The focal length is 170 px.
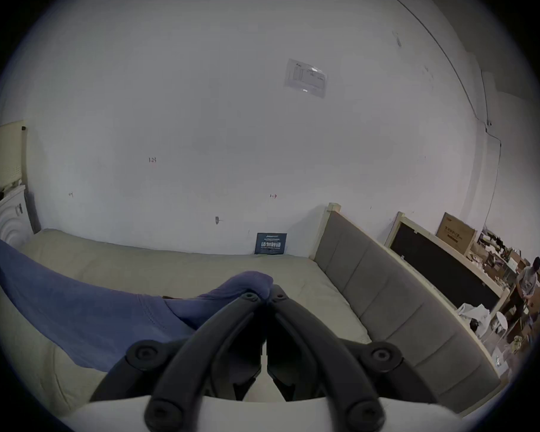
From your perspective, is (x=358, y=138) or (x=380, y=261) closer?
(x=380, y=261)

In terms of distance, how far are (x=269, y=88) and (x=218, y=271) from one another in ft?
2.837

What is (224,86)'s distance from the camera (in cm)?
56.8

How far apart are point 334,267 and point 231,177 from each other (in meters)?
0.653

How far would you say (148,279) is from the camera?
55.5cm

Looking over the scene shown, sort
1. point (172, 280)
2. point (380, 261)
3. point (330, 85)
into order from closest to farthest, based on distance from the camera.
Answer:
point (380, 261) < point (172, 280) < point (330, 85)

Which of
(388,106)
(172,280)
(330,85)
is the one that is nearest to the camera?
(172,280)

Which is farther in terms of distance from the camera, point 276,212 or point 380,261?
point 276,212

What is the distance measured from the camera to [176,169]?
0.664 meters

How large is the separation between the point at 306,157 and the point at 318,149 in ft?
0.265

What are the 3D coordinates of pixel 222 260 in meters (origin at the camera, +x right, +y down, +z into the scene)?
(-0.241, 0.224, 0.810)

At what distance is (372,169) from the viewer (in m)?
0.936

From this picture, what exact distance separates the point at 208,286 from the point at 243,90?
849 millimetres

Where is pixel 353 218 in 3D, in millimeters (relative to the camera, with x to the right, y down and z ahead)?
(562, 21, 1049)

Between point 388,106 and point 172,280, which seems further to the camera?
point 388,106

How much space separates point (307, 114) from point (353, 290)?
82.8 centimetres

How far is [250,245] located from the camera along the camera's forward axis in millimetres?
920

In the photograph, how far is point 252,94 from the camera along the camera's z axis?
2.017 ft

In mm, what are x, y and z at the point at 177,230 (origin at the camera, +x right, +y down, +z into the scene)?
(-467, 73, 770)

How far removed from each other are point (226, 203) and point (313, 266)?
1.842 feet

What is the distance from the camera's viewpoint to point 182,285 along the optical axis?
590 mm

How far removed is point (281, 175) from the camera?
80.6cm

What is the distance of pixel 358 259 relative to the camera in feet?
2.055
